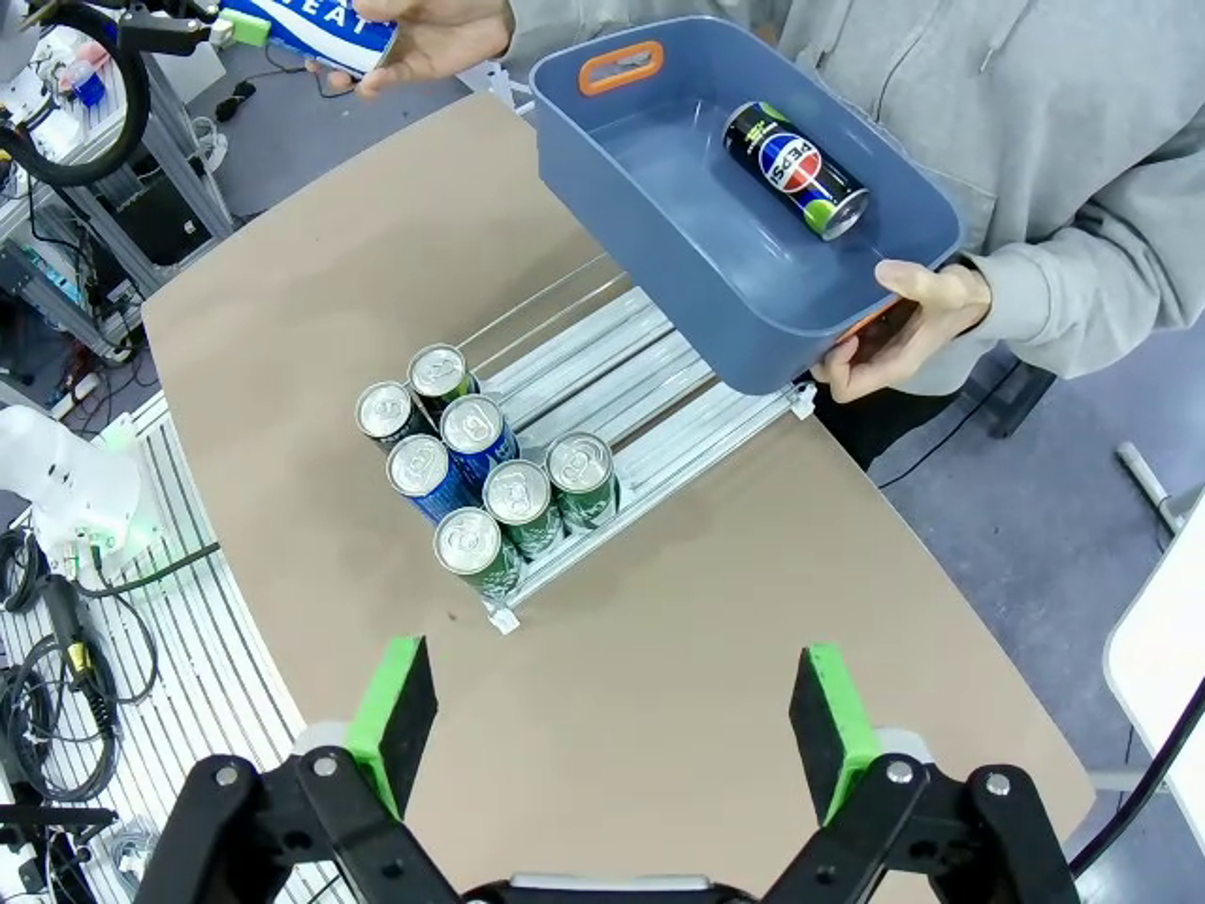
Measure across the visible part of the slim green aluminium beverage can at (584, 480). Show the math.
Real size: about 4.6 cm
Edges: (557, 489), (615, 471)
Size in the image = sqrt((615 - 557)^2 + (489 - 471)^2) = 61 px
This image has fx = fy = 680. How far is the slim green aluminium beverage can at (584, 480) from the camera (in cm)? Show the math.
Depth = focal length * real size / size in the image = 680 * 4.6 / 61 = 51.3 cm
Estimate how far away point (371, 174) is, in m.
0.829
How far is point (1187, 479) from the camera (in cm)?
150.3
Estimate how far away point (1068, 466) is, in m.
1.548
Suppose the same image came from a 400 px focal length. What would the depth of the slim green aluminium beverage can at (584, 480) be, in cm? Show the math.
Depth = focal length * real size / size in the image = 400 * 4.6 / 61 = 30.2 cm
